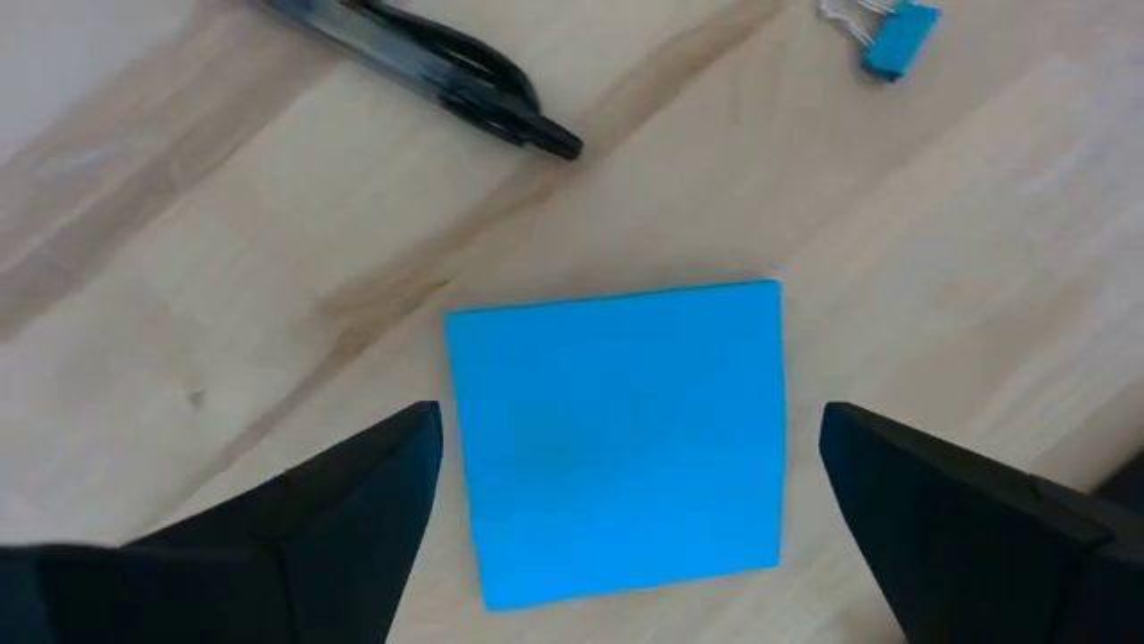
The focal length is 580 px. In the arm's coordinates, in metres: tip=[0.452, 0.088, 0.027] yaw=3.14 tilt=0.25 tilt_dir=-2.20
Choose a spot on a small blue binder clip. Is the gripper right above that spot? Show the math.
Small blue binder clip: pixel (885, 38)
Spot straight below the gripper: (604, 389)
Gap right in the image: about 0.062 m
Gap up in the image: about 0.078 m
Image right, in the arm's axes = (cos(yaw), sin(yaw)) = (cos(3.14), sin(3.14)) = (-1.000, 0.002)
Image up, in the arm's axes = (-sin(yaw), cos(yaw)) = (-0.002, -1.000)
Move = gap right * image right + gap up * image up = 0.062 * (-1.000, 0.002) + 0.078 * (-0.002, -1.000) = (-0.062, -0.078) m
Goal = tip + move = (0.452, 0.088) + (-0.062, -0.078) = (0.390, 0.010) m
Distance to move = sqrt((-0.062)^2 + (-0.078)^2) = 0.100 m
Lined up (within 0.02 m)? 0.100 >= 0.02, so no
